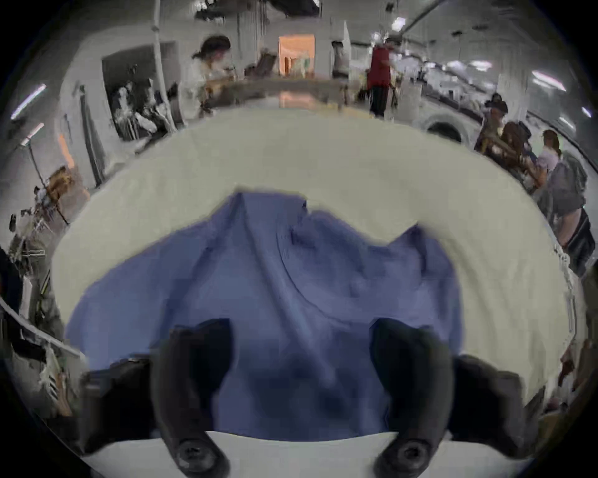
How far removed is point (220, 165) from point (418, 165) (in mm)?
392

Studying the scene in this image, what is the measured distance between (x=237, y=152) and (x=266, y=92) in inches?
41.21

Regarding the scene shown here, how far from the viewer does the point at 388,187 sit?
22.9 centimetres

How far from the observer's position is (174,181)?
0.24m

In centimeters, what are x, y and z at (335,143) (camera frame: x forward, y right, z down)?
(32.9, 7.6, -20.0)

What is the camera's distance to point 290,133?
367mm

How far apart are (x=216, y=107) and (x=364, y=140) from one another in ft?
3.99

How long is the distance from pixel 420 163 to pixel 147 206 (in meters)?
0.52

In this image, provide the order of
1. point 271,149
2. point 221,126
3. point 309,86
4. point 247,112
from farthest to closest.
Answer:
point 309,86
point 247,112
point 221,126
point 271,149

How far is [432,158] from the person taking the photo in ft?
1.16

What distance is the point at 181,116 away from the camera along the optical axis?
1.01 metres

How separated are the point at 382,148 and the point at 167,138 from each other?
0.66 metres

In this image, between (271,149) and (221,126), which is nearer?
(271,149)

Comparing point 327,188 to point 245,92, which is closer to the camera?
point 327,188

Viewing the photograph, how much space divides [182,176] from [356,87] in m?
1.00

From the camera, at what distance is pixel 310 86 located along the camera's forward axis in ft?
2.47

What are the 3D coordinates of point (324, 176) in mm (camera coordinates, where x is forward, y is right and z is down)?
(240, 36, -90)

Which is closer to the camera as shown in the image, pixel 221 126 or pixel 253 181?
pixel 253 181

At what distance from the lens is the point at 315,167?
0.25 m

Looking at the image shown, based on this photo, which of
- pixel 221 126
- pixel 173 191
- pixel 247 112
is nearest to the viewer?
pixel 173 191

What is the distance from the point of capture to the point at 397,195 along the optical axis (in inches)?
8.59

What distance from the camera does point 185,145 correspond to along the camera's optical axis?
354mm

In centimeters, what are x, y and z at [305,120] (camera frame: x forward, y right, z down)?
(47.0, 1.9, -36.9)
